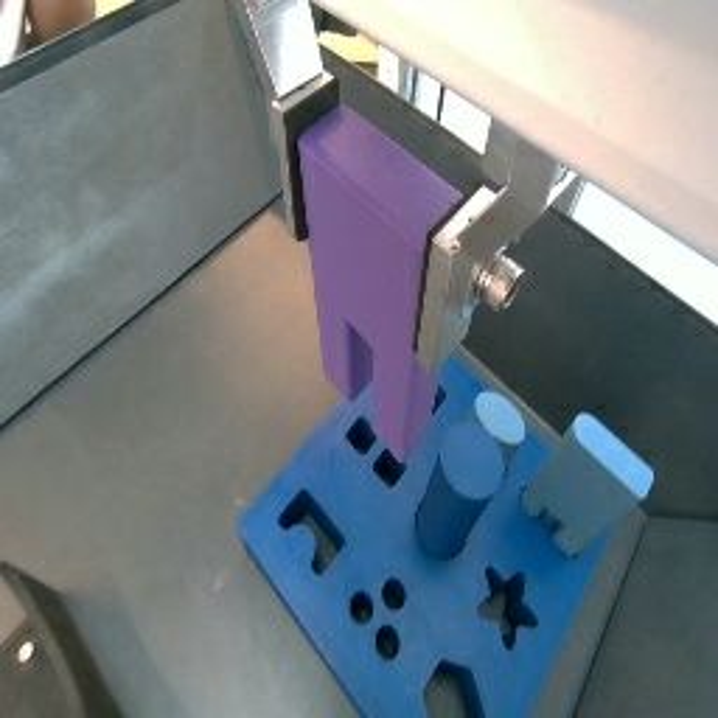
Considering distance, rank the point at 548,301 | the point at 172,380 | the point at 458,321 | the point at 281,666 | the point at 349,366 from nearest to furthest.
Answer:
the point at 458,321, the point at 349,366, the point at 281,666, the point at 548,301, the point at 172,380

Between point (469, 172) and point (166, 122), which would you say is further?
point (166, 122)

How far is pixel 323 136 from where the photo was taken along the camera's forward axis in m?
0.132

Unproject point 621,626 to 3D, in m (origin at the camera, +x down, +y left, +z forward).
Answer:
(0.171, -0.230, 0.368)

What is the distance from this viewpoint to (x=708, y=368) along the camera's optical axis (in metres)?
0.337

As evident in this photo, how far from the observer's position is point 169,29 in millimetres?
518

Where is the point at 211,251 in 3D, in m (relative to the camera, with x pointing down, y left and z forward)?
(-0.102, 0.176, 0.551)

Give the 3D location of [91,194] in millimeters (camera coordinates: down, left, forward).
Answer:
(-135, 285, 477)

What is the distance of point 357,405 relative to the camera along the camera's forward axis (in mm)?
407

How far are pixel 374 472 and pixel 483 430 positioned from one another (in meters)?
0.121

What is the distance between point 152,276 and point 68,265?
0.084 m

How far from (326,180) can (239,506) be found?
33.4cm

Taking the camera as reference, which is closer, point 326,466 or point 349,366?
point 349,366

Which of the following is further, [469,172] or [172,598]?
[469,172]

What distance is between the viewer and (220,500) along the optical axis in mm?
417

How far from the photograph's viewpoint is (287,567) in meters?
0.344

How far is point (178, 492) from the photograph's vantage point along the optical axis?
1.375 feet

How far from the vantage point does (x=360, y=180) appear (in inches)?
4.85

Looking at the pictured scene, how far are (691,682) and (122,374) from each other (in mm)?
545

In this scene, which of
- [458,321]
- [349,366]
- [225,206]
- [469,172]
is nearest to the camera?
[458,321]

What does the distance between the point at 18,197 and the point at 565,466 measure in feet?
1.773

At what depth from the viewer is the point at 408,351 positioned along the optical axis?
142 mm

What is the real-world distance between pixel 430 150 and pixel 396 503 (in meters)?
0.279
